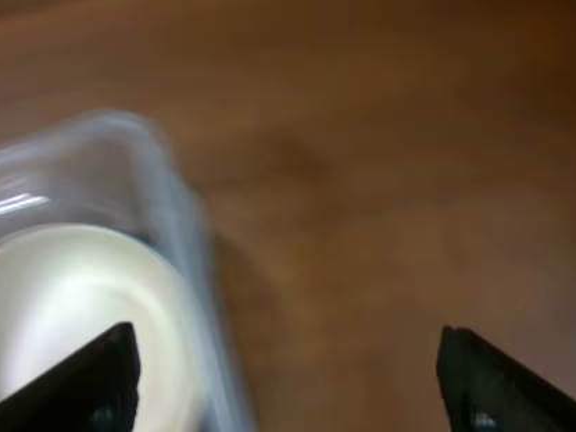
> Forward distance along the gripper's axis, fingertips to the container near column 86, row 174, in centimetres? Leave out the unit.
29.6
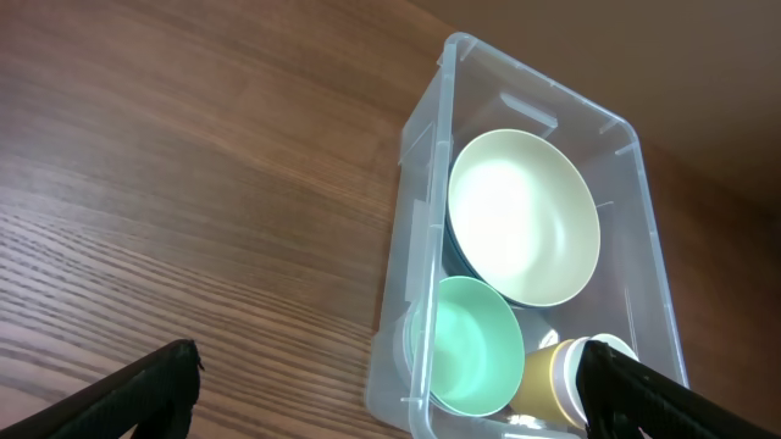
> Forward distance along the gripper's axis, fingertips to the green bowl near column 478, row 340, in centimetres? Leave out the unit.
23.6
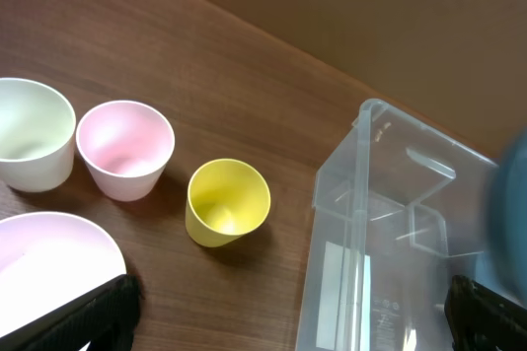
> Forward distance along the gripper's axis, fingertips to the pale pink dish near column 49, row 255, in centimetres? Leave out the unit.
14.6
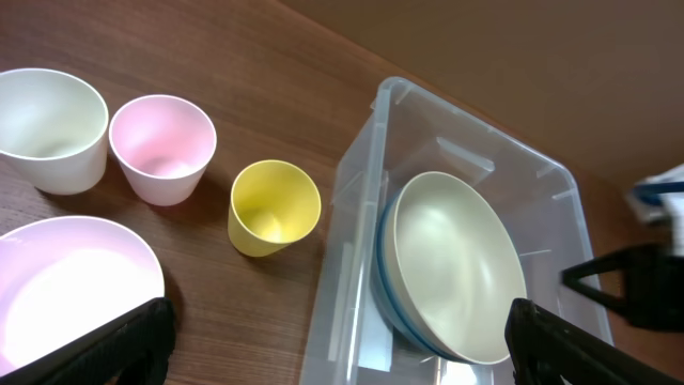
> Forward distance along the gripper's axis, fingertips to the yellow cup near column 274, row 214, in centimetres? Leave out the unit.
24.7
